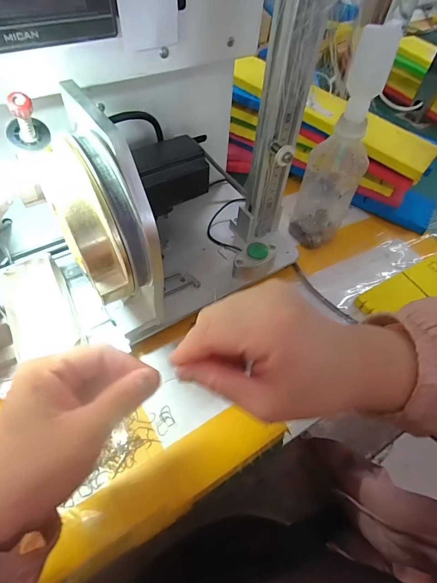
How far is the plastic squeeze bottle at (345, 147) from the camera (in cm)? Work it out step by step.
Opposite edges: (398, 21), (302, 245)
Real size ~ 26.1 cm
Apparent size = sqrt((398 - 302)**2 + (245 - 21)**2) = 244 px
Focal length ~ 340 px
Distance from the camera = focal length * real size / apparent size = 340 * 26.1 / 244 = 36.4 cm
